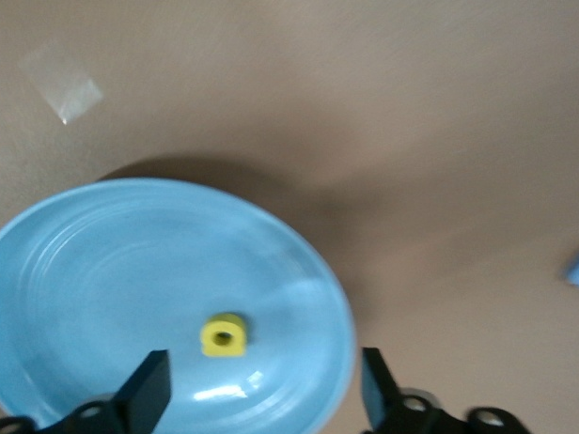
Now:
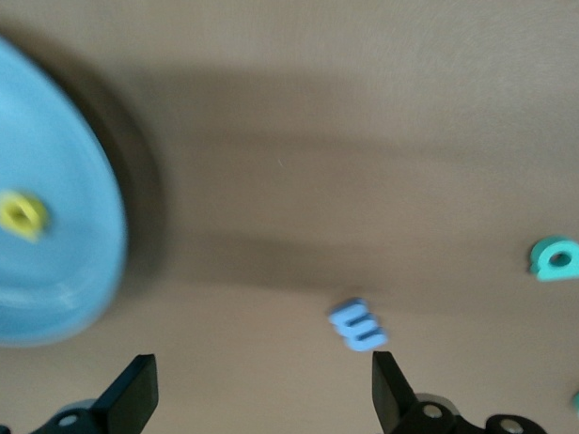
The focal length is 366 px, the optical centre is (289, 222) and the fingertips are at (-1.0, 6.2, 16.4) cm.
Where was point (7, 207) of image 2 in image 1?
[212, 336]
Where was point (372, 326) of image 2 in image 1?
out of view
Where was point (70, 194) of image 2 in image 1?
[263, 293]
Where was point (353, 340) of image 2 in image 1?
out of view
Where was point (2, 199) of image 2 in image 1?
[205, 332]
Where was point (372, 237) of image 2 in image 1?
out of view
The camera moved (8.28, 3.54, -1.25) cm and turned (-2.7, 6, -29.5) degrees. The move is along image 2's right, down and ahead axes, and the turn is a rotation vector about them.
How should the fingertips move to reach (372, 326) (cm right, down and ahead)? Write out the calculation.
In image 1: out of view, so can't triangulate
Depth by eye: about 23.7 cm
Right of the camera = (x - centre x) * depth / focal length = (372 - 289) * 23.7 / 366 = 5.4 cm
Down from the camera = (y - centre y) * depth / focal length = (326 - 222) * 23.7 / 366 = 6.7 cm
Offset = (right, down, depth) - fingertips = (5.4, 6.7, 23.7) - (-1.0, 6.2, 16.4) = (6.4, 0.5, 7.3) cm
Between the fingers? no
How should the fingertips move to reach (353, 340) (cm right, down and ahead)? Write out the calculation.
In image 1: out of view, so can't triangulate
Depth by eye: about 24.1 cm
Right of the camera: about 4.3 cm
Down from the camera: about 7.9 cm
Offset = (right, down, depth) - fingertips = (4.3, 7.9, 24.1) - (-1.0, 6.2, 16.4) = (5.3, 1.7, 7.7) cm
Between the fingers? no
